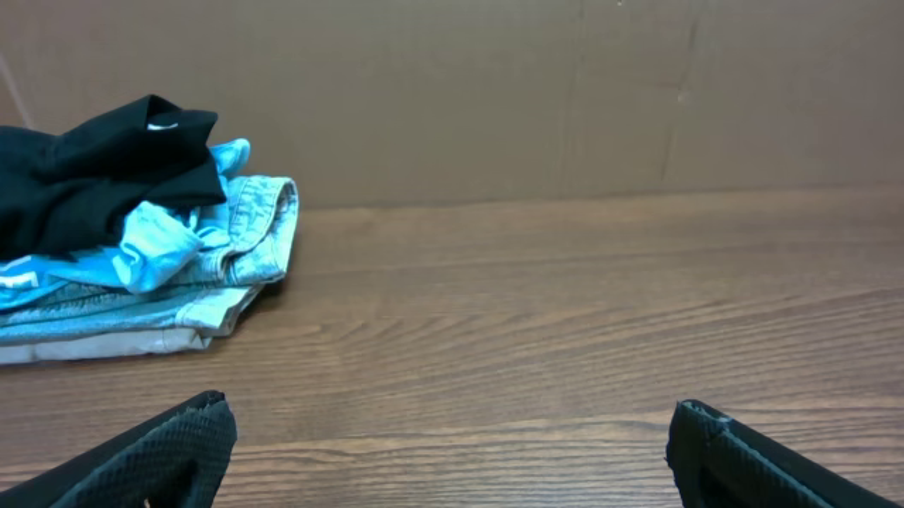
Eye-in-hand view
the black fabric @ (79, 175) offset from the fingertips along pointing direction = 27 cm
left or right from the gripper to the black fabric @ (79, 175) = Left
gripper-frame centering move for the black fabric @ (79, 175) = Left 29 cm and down 3 cm
